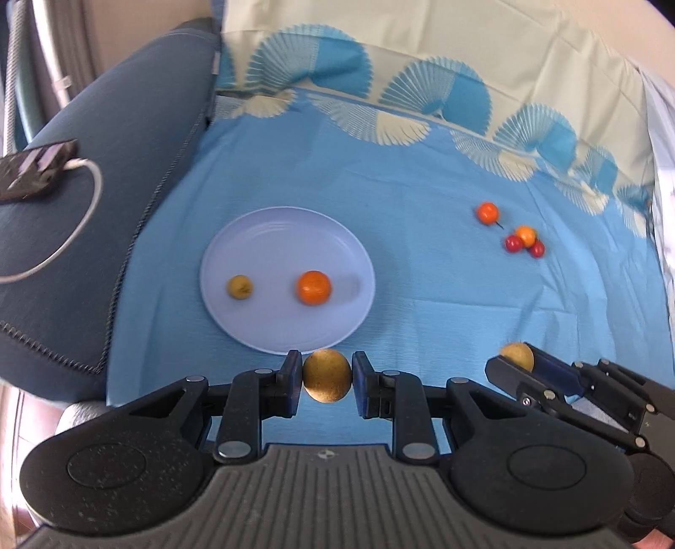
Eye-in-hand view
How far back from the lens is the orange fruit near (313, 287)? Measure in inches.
13 inches

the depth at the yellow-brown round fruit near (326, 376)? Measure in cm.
13 centimeters

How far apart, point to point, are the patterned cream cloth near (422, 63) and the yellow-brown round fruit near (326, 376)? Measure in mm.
632 millimeters

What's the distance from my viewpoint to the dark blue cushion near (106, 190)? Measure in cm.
25 centimeters

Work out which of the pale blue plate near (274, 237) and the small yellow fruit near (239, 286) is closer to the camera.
the small yellow fruit

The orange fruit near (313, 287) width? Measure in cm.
4 centimeters

